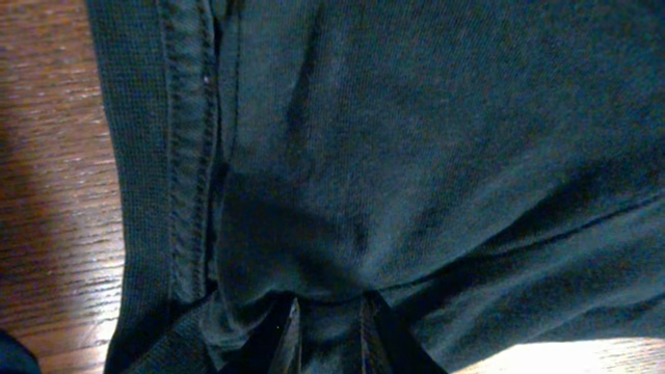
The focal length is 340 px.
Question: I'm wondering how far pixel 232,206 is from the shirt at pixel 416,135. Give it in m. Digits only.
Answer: 0.05

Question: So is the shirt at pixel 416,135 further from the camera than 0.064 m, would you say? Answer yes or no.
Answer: Yes.

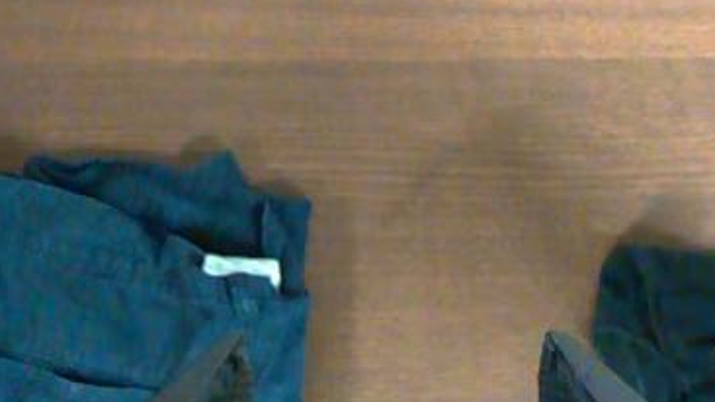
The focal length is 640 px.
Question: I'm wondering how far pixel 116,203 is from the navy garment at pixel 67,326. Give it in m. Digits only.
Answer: 0.08

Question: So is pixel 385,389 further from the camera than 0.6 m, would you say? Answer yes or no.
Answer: No.

